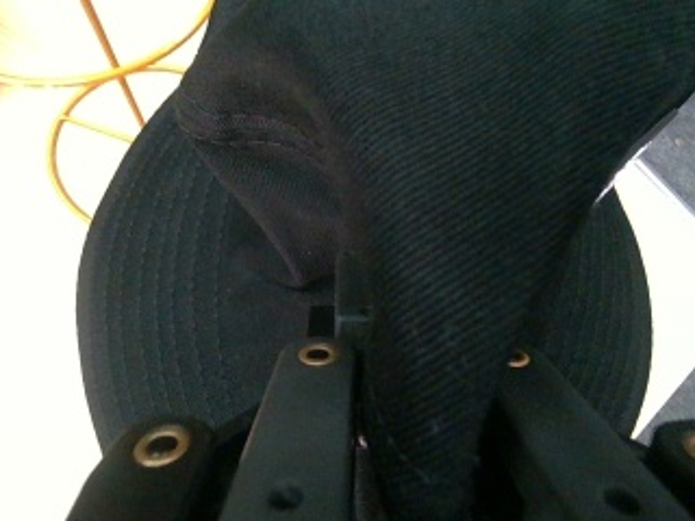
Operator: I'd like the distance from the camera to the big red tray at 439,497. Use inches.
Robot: not in frame
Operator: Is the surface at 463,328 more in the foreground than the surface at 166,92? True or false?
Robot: true
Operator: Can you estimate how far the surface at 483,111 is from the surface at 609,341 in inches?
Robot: 5.0
